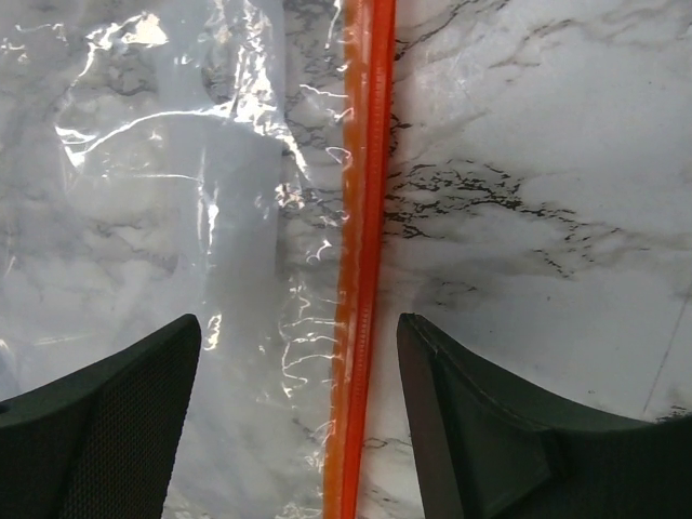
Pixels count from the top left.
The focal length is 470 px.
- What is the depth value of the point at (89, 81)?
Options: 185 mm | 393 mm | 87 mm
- 185 mm
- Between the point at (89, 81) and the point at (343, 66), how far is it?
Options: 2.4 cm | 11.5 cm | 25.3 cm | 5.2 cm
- 11.5 cm
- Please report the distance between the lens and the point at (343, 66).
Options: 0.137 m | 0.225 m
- 0.137 m
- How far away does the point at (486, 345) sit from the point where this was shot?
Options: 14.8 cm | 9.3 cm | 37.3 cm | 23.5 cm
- 14.8 cm
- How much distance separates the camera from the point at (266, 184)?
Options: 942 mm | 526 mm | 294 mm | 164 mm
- 164 mm
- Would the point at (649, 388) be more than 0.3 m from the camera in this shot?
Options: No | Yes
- No
